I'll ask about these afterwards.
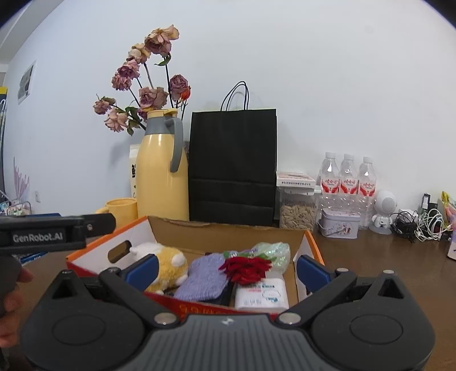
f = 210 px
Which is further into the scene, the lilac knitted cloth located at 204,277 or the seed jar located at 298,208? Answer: seed jar
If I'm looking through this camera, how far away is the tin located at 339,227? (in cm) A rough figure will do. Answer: 50
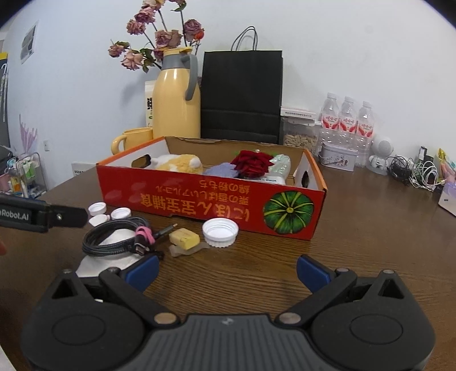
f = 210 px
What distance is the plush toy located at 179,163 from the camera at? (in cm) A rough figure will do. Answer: 33
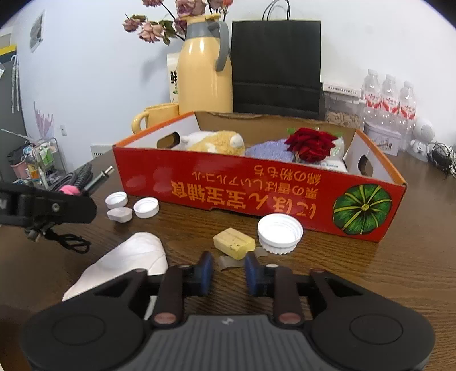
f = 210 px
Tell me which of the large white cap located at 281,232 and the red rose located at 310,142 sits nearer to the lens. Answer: large white cap
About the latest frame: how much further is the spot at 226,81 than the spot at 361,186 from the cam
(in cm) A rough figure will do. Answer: 28
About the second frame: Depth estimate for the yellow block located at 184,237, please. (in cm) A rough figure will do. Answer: 22
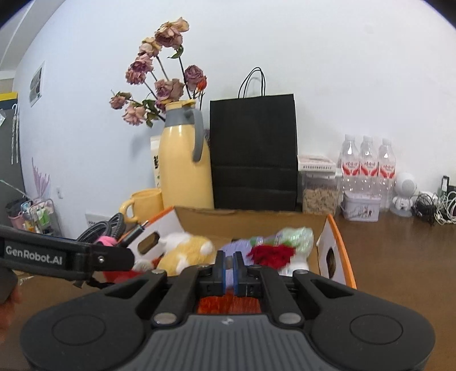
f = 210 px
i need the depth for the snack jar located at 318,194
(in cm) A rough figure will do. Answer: 52
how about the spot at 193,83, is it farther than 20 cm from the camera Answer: Yes.
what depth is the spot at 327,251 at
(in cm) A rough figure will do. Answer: 31
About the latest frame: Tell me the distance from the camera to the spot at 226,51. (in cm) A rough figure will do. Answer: 58
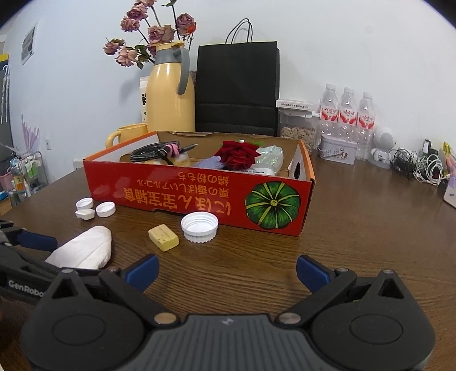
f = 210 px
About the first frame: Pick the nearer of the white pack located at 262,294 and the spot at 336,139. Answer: white pack located at 262,294
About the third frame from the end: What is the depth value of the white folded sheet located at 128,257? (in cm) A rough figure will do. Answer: 16
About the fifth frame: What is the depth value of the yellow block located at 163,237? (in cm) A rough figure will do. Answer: 21
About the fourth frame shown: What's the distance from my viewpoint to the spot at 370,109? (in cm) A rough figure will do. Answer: 49
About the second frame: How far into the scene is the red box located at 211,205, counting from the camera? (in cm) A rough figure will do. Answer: 26
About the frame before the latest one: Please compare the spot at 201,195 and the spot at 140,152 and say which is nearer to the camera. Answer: spot at 201,195
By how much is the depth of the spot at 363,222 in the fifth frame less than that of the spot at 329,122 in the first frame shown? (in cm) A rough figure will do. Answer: 30
